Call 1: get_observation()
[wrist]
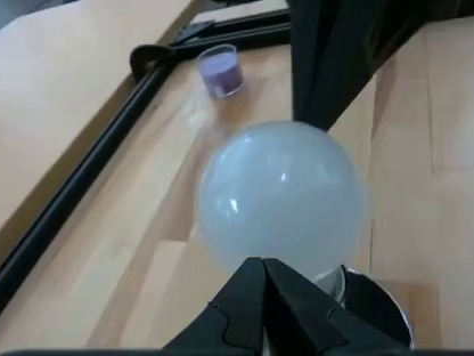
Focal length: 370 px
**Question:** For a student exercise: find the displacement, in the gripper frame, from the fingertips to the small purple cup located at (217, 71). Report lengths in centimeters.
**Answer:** 2.5 left, then 6.0 up, then 36.4 forward

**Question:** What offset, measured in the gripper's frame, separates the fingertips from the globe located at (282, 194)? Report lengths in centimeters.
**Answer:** 0.7 right, then 1.9 up, then 1.9 forward

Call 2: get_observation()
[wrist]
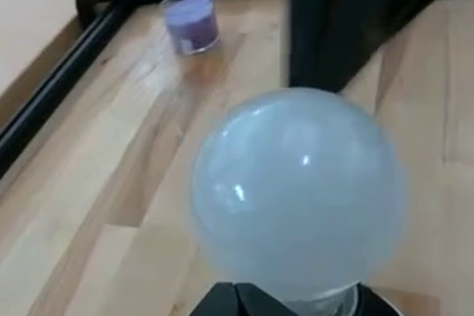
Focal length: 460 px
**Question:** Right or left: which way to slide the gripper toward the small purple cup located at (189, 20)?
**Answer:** left

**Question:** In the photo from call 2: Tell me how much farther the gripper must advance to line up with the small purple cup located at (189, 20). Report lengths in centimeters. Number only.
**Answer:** 36.9

